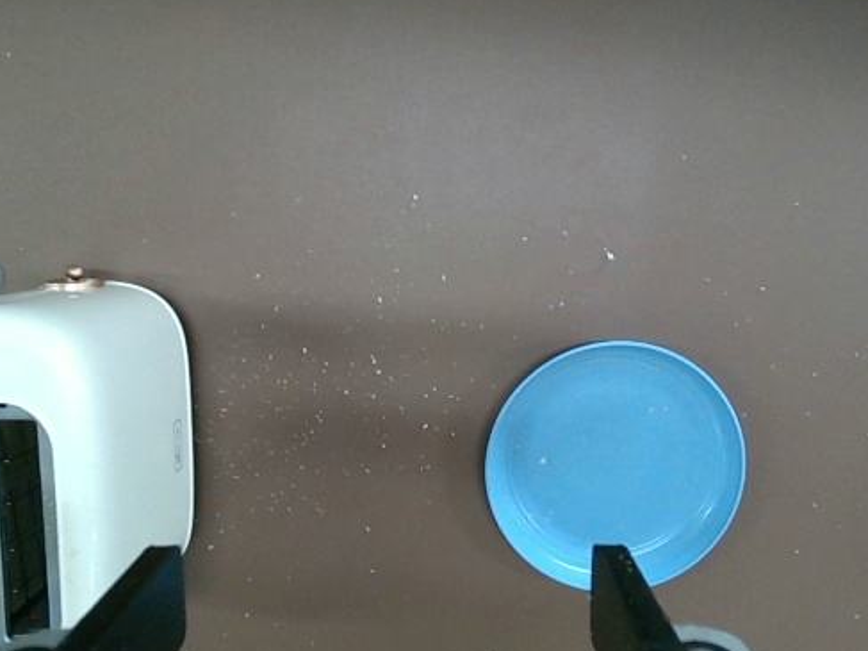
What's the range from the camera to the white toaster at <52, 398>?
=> about 37.2 centimeters
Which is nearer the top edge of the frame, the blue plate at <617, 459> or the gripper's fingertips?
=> the blue plate at <617, 459>
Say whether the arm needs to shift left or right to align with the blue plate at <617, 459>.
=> right
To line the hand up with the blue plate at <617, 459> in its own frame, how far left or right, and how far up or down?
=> 15.3 centimeters to the right, 9.6 centimeters down
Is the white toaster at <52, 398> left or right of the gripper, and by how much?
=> 19.7 centimeters to the left
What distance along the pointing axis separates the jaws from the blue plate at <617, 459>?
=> about 36.9 centimeters
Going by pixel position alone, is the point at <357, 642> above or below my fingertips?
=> below
